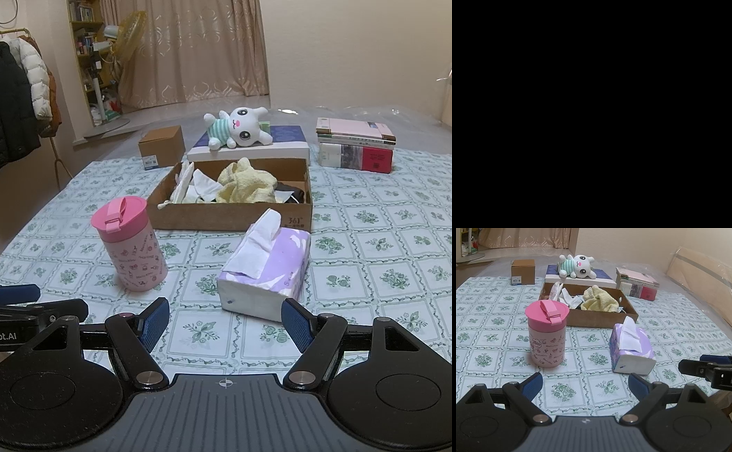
the pink cup at (547,334) camera range: 28.9 cm
nearest to cam (the surface at (546,289)|the surface at (502,393)): the surface at (502,393)
the surface at (533,243) to the pink cup at (547,334) straight line: 211.9 cm
nearer to lens (the surface at (582,412) / the surface at (617,356)): the surface at (582,412)
farther from viewpoint the surface at (533,243) vs the surface at (468,379): the surface at (533,243)
